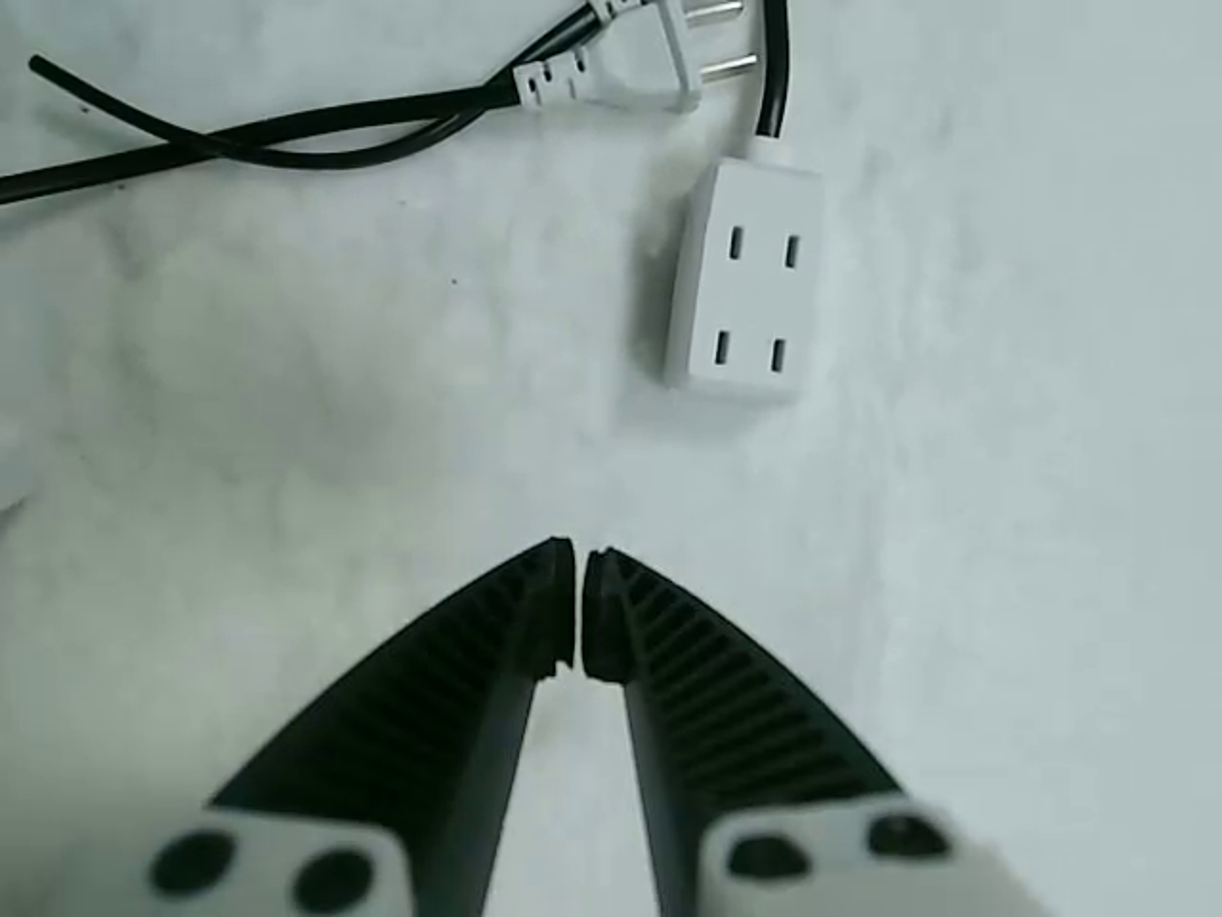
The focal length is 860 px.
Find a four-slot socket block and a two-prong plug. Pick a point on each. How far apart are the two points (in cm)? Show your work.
Four-slot socket block: pixel (741, 276), depth ≈ 17.8 cm
Two-prong plug: pixel (600, 71), depth ≈ 18.5 cm
Gap across the image ≈ 5.4 cm
Depth gap = 18.5 − 17.8 = 0.7 cm
Total distance = √(gap across the image² + depth gap²) = √(5.4² + 0.7²) = 5.4 cm
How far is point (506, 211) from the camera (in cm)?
19.4
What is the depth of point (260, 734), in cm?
19.1
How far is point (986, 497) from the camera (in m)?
0.204
